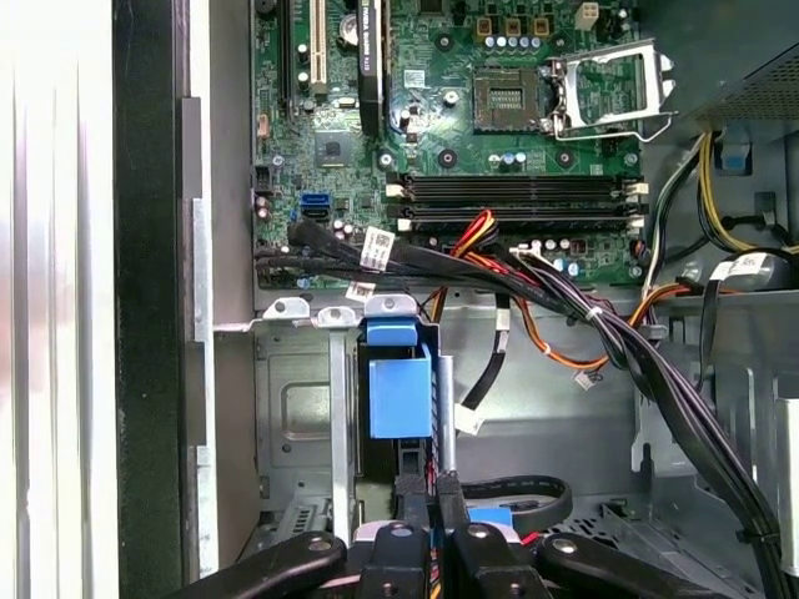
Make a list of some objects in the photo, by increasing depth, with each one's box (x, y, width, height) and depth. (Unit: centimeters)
blue plastic latch: [366, 317, 52, 30], 16.1 cm
blue plastic latch: [368, 344, 65, 95], 16.4 cm
black cable bundle: [292, 221, 507, 378], 20.6 cm
black RAM slot: [387, 203, 256, 30], 28.7 cm
black RAM slot: [277, 0, 18, 119], 29.7 cm
yellow cable: [699, 134, 100, 119], 30.1 cm
green motherboard: [252, 0, 387, 285], 31.0 cm

